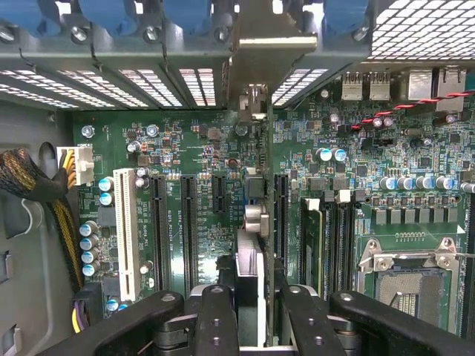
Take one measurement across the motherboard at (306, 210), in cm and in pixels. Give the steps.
Actual span ≈ 27.5 cm
Edge pixels: (79, 203), (469, 216)
Span in the image = √((469 - 79)² + (216 - 203)²) = 390 px
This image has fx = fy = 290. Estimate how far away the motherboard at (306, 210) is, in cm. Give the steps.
Distance = focal length × actual span / span in the image = 290 × 27.5 / 390 = 20.4 cm
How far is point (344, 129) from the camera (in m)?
0.193
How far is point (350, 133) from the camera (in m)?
0.199
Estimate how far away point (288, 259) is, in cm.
20.6
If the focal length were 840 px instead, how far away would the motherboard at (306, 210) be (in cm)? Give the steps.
Distance = focal length × actual span / span in the image = 840 × 27.5 / 390 = 59.2 cm
